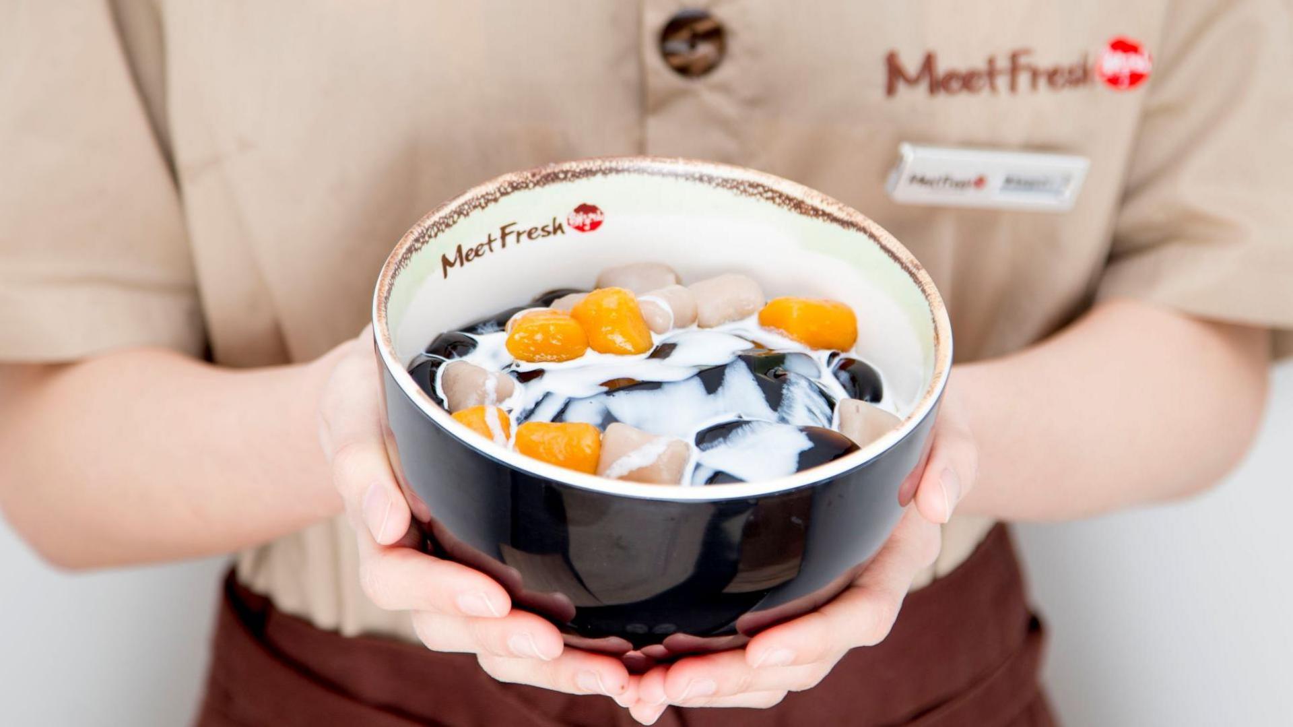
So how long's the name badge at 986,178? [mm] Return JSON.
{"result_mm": 74}
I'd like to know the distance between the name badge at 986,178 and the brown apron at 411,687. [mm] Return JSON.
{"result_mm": 311}
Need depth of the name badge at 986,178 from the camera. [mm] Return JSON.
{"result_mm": 578}
